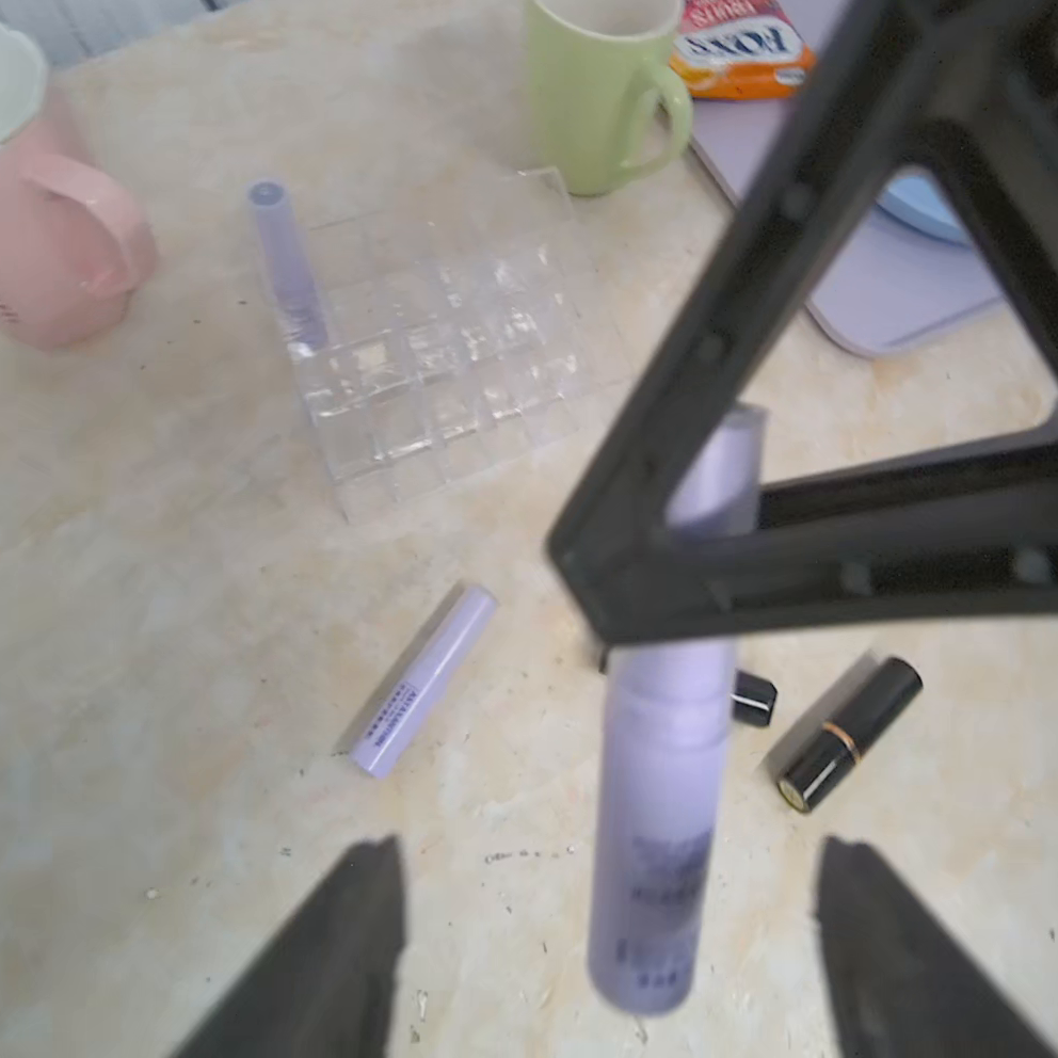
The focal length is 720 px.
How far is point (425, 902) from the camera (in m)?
0.262
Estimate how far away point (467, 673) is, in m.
0.300
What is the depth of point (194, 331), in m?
0.351
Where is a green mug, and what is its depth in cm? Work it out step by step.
Pixel: (603, 2)
Opposite edges: (527, 69), (668, 58)
Size in the image = √((668 - 527)² + (69 - 58)²) = 141 px
True size ≈ 7.1 cm
Depth = focal length × true size / size in the image = 720 × 7.1 / 141 = 36.3 cm
